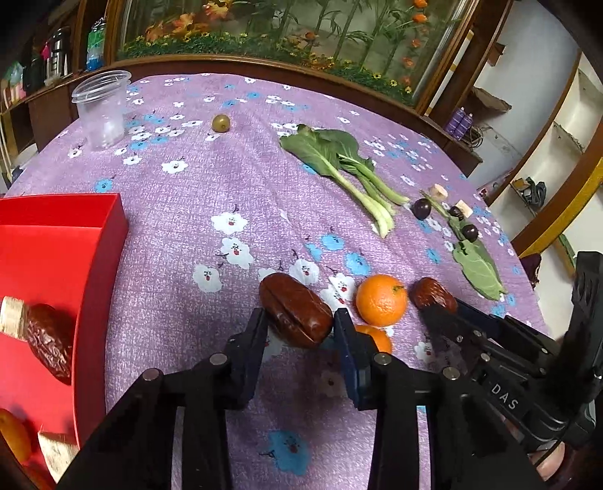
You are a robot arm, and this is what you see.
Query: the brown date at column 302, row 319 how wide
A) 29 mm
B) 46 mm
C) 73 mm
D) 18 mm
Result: A
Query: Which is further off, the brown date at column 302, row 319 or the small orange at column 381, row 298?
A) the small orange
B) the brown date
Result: A
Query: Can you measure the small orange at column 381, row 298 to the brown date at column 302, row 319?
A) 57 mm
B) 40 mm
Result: A
